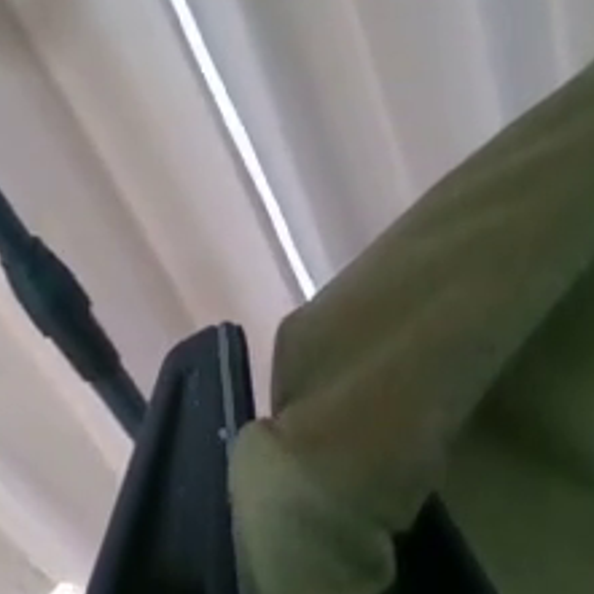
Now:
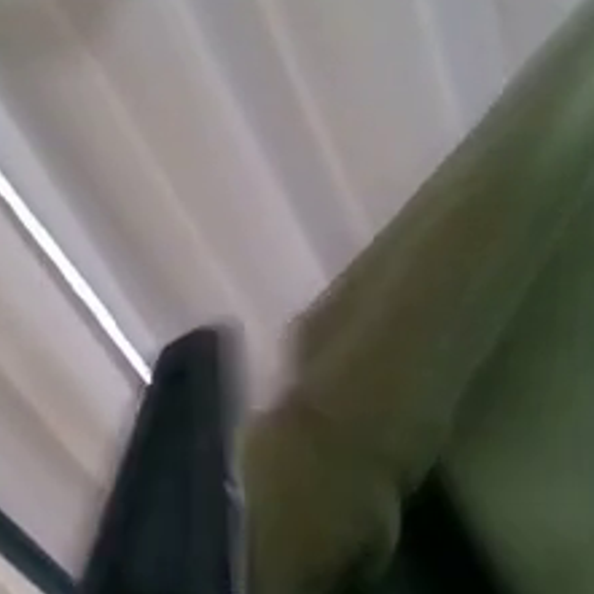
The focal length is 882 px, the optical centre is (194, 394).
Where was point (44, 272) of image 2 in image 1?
[224, 157]
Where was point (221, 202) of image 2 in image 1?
[429, 113]
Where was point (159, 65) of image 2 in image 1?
out of view
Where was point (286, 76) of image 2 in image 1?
out of view
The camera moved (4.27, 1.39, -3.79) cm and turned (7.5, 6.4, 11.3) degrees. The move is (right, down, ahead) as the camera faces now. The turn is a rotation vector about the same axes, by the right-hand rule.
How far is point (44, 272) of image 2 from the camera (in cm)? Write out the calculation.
Match in image 1: (224, 157)
Lens distortion: small
Without the rotation = (224, 157) rotated by (-7.5, -6.4, -11.3) degrees = (91, 284)
Shift in x = 91 − 44 = 47 px
Pixels from centre = 91 − 194 = -103 px
Depth = (focal length × move right − pixels from centre × move ahead) ÷ shift = (882 × 4.27 − (-103) × (-3.79)) ÷ 47 = (3766.14 − 390.37) ÷ 47 = 3375.77 ÷ 47 = 71.8 cm
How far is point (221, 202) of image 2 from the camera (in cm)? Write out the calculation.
Match in image 1: (429, 113)
Lens distortion: small
Without the rotation = (429, 113) rotated by (-7.5, -6.4, -11.3) degrees = (276, 211)
Shift in x = 276 − 221 = 55 px
Pixels from centre = 276 − 194 = 82 px
Depth = (focal length × move right − pixels from centre × move ahead) ÷ shift = (882 × 4.27 − 82 × (-3.79)) ÷ 55 = (3766.14 − (-310.78)) ÷ 55 = 4076.92 ÷ 55 = 74.1 cm
